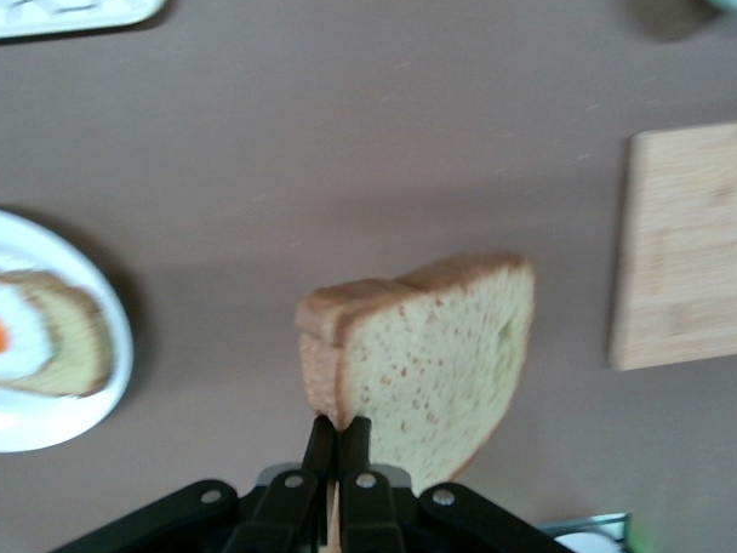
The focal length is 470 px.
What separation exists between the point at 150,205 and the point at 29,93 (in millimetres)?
114

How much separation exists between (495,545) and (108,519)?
552 mm

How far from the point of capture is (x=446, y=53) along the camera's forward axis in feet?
1.21

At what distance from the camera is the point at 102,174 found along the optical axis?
1.244 ft

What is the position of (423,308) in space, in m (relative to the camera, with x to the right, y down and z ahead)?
(0.021, 0.012, 0.179)

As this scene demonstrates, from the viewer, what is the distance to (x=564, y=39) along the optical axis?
374 mm

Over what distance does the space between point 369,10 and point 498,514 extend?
359mm

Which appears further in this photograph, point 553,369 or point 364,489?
point 553,369

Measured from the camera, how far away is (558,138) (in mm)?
402

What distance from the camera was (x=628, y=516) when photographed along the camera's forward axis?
1.898ft

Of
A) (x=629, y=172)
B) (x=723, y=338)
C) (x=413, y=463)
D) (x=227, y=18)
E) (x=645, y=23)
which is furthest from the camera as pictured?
(x=723, y=338)

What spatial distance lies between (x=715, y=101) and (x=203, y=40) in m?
0.43

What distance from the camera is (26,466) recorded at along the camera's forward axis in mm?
470

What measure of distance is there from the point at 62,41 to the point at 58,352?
0.786ft

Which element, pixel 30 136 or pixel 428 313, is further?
pixel 30 136

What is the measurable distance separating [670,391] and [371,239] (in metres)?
0.38

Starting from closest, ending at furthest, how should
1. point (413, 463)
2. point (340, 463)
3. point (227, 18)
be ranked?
1. point (340, 463)
2. point (413, 463)
3. point (227, 18)

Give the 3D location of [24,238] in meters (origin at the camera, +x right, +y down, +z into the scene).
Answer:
(-0.268, -0.030, 0.366)

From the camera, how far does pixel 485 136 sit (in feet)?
1.30

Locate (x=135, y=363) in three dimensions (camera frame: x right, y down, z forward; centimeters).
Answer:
(-21.9, 8.2, 44.2)

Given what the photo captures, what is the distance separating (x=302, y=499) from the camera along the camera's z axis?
0.363ft

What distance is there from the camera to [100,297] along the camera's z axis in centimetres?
38.3

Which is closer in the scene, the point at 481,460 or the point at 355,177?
the point at 355,177
